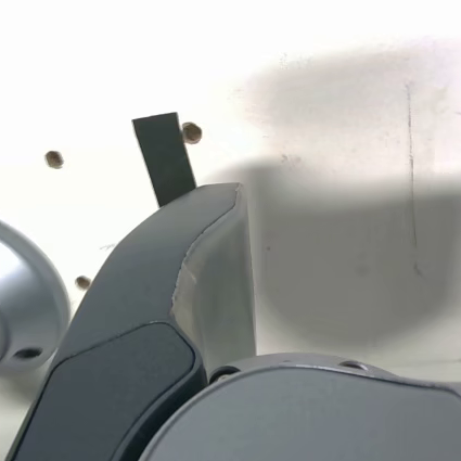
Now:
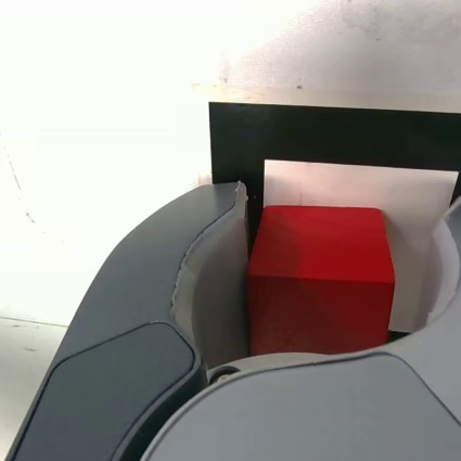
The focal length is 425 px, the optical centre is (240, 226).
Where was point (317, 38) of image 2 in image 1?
out of view
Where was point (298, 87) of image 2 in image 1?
out of view
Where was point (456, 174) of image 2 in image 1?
out of view
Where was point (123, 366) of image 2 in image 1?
on the gripper
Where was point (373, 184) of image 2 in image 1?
out of view
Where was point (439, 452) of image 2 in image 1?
out of view
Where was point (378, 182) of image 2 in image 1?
out of view
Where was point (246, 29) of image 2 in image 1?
out of view
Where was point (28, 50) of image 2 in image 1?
out of view
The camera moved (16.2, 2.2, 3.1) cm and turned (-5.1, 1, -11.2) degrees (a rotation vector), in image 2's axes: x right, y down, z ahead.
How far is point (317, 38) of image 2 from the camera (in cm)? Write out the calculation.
In image 1: out of view, so can't triangulate
Depth ~ 11.9 cm
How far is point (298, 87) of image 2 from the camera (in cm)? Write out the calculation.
In image 1: out of view, so can't triangulate
Depth ~ 12.7 cm
